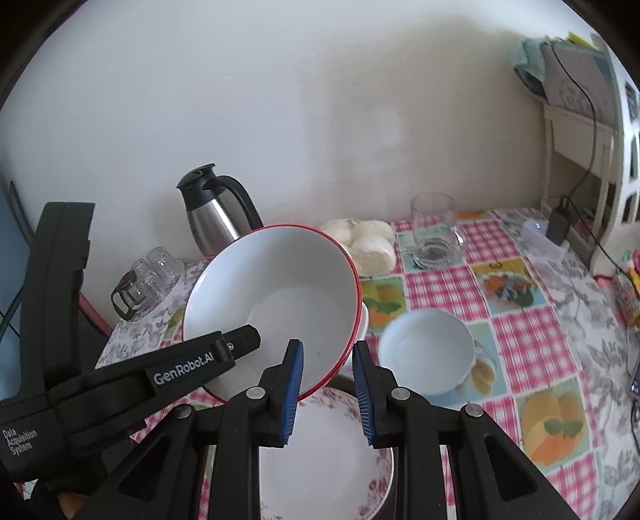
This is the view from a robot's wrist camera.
closer one? pixel column 237, row 136 / pixel column 315, row 311
=> Pixel column 315, row 311.
How much further away from here is pixel column 171, row 241 than pixel column 149, row 307?
=> 4.1 inches.
At what distance from the camera does pixel column 322, row 444 appear?
=> 9.1 inches.
For this image, determine the depth of pixel column 173, row 221.
=> 25.3 inches.
How far off is pixel column 292, row 331 from whoever took this picture?
=> 6.9 inches.
